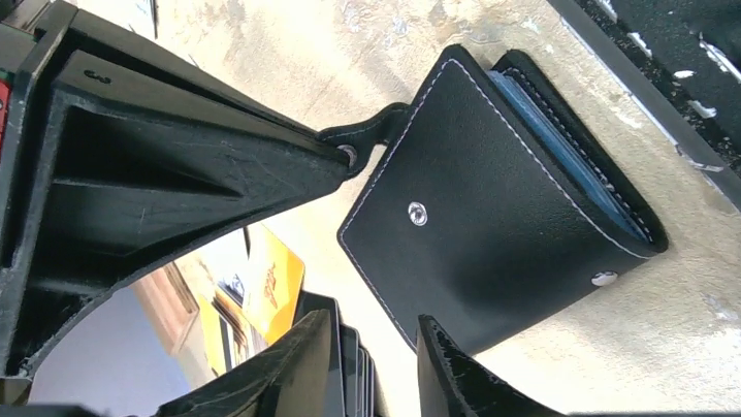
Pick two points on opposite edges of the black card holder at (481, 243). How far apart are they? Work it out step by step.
Real span ≈ 7.8 cm
Edge pixels: (412, 105), (553, 311)
Span in the image = √((553 − 412)² + (311 − 105)²) = 250 px
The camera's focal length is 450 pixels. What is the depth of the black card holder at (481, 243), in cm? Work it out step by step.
Distance = focal length × real span / span in the image = 450 × 7.8 / 250 = 14.0 cm
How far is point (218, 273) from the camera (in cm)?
37.6
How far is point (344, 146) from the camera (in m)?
0.149
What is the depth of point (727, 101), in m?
0.096
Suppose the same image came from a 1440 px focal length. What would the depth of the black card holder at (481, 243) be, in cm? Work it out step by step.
Distance = focal length × real span / span in the image = 1440 × 7.8 / 250 = 44.9 cm
